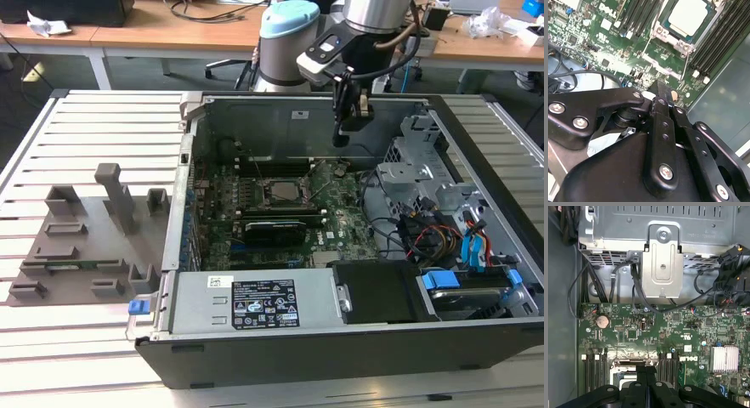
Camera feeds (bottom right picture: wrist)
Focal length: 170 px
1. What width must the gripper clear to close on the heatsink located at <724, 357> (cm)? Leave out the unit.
5.0
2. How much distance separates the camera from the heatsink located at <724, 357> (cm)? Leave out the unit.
28.4
